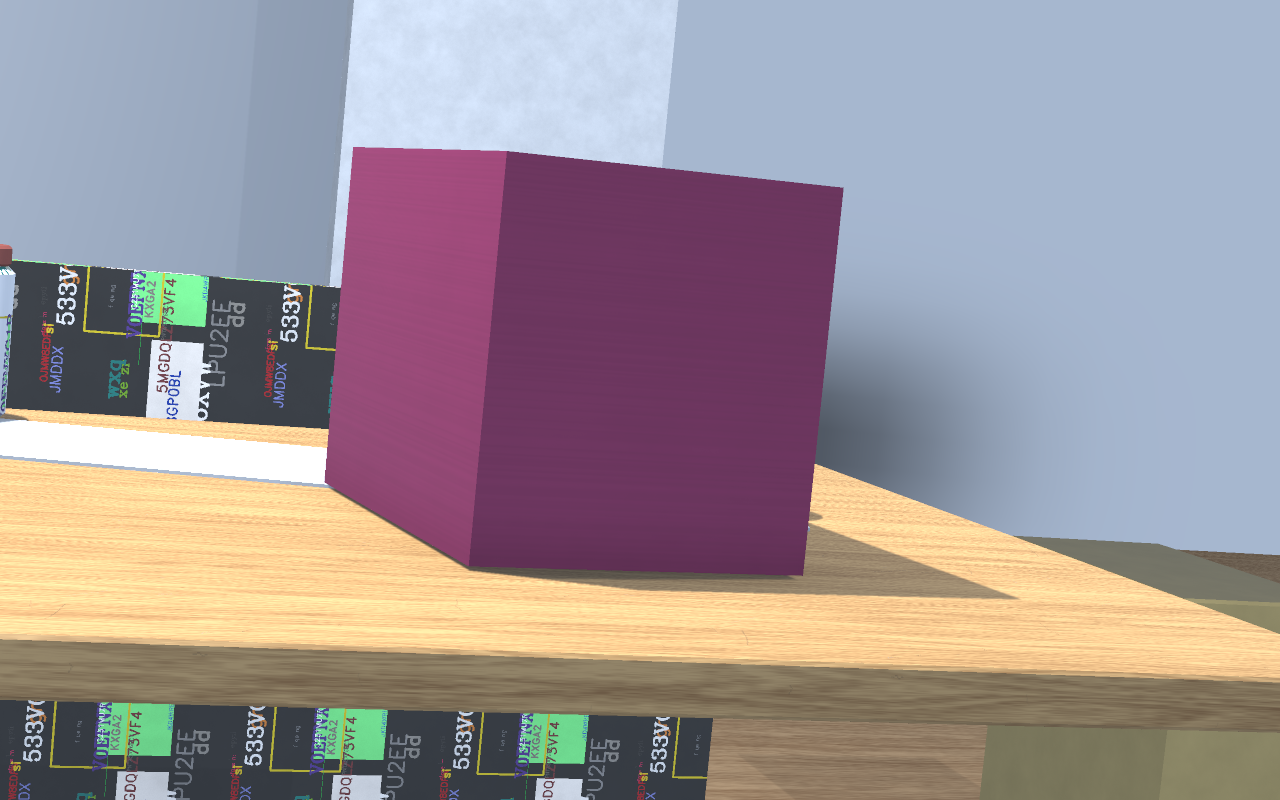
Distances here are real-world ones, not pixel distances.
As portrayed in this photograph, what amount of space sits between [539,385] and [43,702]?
0.94 meters

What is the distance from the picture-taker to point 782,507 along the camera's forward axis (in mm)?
1217

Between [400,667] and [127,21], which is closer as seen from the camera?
[400,667]

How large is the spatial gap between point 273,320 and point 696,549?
832mm

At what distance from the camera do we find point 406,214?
1.29 m

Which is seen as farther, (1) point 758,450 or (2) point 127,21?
(2) point 127,21

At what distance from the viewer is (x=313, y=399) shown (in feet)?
6.41

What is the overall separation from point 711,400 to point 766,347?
0.143 ft

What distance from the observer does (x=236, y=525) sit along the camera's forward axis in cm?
122.3

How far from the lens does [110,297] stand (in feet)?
6.20

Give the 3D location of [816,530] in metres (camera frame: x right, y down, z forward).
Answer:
(0.117, 0.087, 1.440)

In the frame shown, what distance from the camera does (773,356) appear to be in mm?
1204

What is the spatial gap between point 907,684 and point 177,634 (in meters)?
0.33

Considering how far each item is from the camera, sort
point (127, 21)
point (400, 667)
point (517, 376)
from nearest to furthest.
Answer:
point (400, 667) → point (517, 376) → point (127, 21)

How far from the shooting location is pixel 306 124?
213.06 inches

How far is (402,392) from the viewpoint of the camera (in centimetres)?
127.4

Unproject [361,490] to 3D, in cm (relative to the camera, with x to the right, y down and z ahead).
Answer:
(-17.3, 5.6, 134.1)

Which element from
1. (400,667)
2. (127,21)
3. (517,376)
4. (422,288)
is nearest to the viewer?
(400,667)

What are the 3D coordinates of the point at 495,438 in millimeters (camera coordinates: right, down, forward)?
(-76, 20, 1146)

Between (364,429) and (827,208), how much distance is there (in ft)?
1.09

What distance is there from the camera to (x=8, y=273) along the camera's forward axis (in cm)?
156.0

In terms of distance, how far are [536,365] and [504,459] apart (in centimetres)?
5.3

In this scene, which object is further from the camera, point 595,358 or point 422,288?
point 422,288
